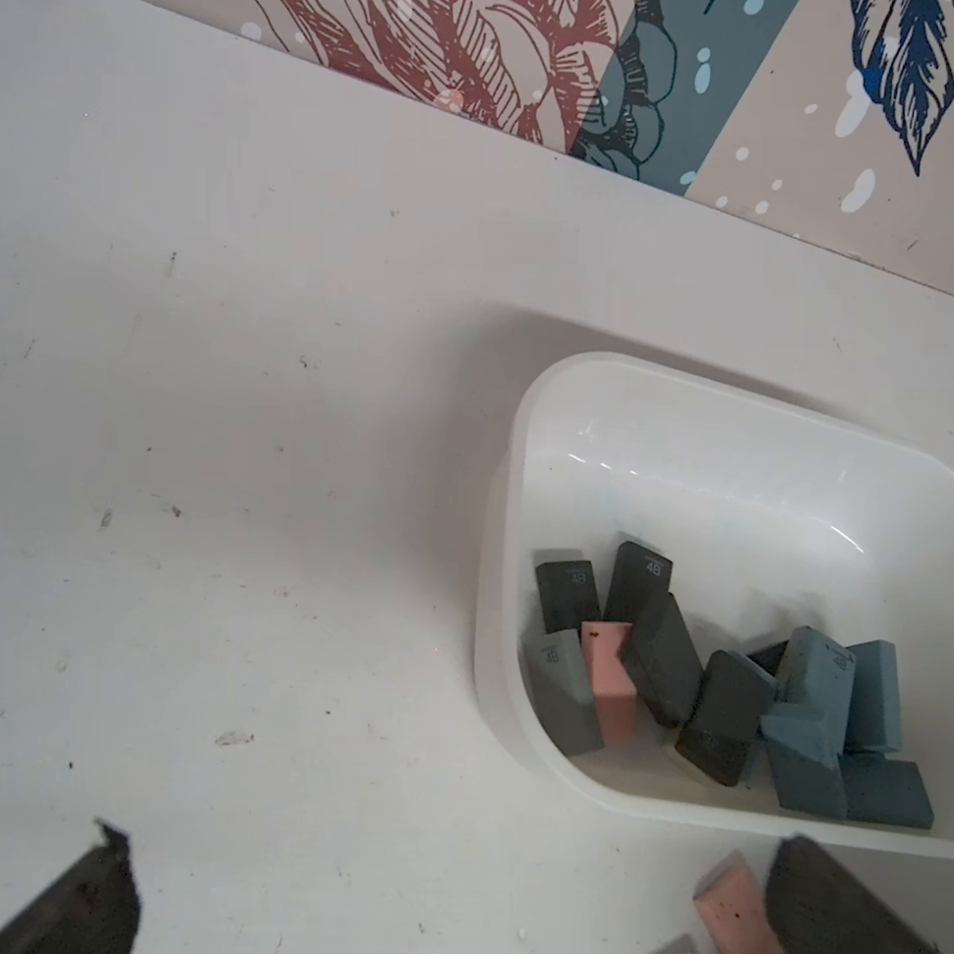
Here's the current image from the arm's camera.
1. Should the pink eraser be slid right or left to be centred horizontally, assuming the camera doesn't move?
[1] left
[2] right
1
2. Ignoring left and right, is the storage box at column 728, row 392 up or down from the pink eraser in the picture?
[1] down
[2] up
2
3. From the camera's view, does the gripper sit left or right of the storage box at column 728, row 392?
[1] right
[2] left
2
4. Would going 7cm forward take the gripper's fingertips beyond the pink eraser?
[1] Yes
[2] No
2
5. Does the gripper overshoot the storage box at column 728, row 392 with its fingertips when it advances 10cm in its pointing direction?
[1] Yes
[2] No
2
